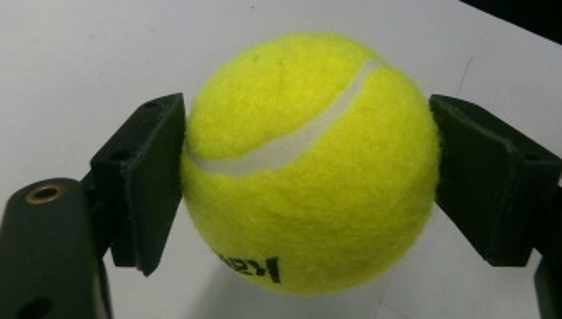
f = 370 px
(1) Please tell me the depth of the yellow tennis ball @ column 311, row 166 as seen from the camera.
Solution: Depth: 6.3 cm.
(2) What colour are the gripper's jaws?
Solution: The gripper's jaws are black.
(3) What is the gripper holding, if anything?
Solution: The gripper is holding a tennis ball between its two jaws.
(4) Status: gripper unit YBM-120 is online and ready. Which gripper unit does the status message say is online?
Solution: YBM-120
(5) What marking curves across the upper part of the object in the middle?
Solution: A pale, curved seam line
